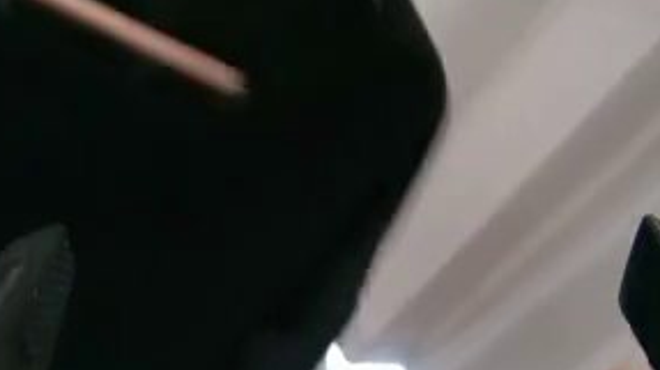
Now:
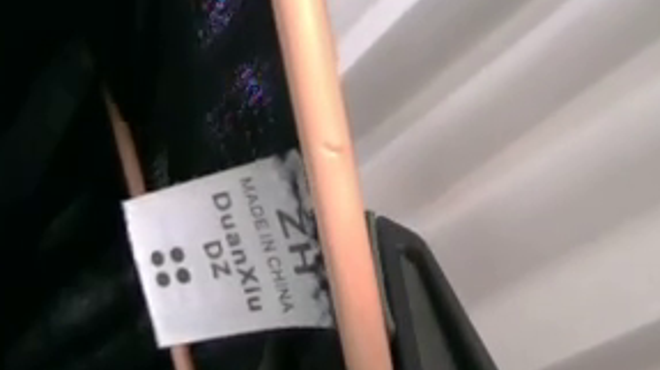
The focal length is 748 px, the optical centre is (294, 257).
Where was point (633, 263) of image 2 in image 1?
[520, 98]
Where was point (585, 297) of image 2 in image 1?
[488, 150]
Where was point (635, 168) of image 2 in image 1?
[488, 5]
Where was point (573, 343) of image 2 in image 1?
[494, 199]
